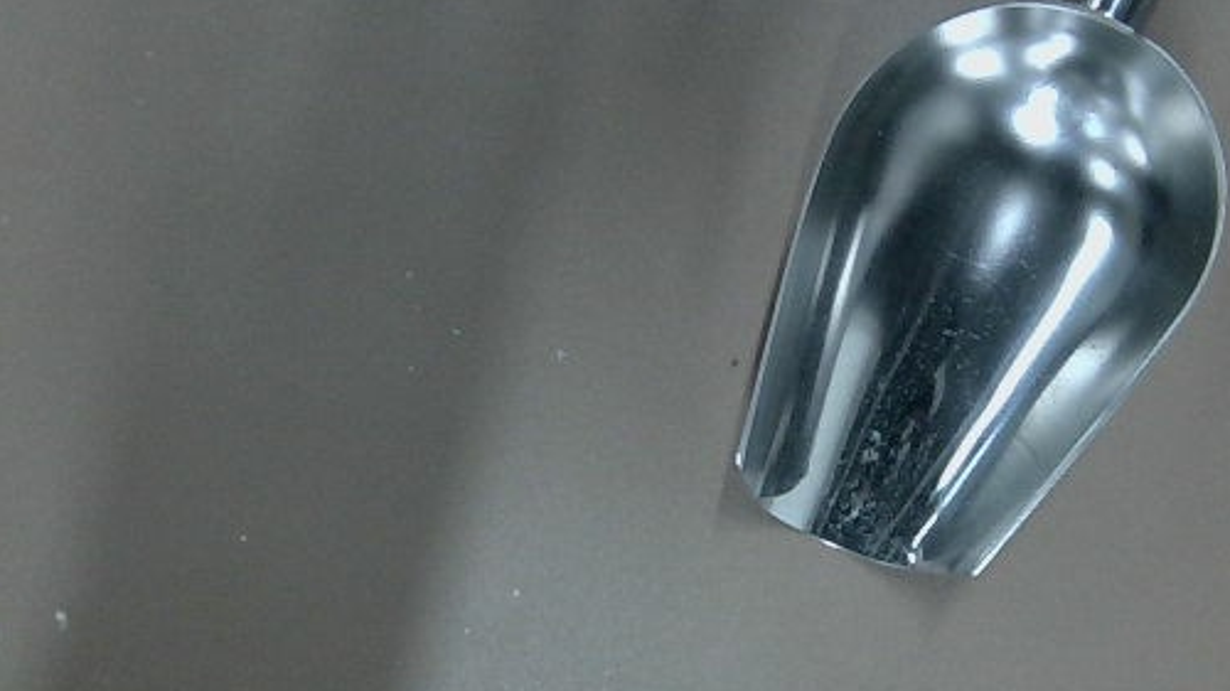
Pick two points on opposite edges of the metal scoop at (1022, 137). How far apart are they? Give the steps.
True size ≈ 8.9 cm
Edge pixels: (874, 75), (1221, 221)
Size in the image = √((1221 - 874)² + (221 - 75)²) = 376 px
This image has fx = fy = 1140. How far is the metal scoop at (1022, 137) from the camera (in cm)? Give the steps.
Depth = focal length × true size / size in the image = 1140 × 8.9 / 376 = 27.0 cm
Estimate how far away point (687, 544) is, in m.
0.30
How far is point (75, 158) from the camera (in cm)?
28.1
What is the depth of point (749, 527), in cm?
30.6
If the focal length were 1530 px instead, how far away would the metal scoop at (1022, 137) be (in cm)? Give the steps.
Depth = focal length × true size / size in the image = 1530 × 8.9 / 376 = 36.2 cm
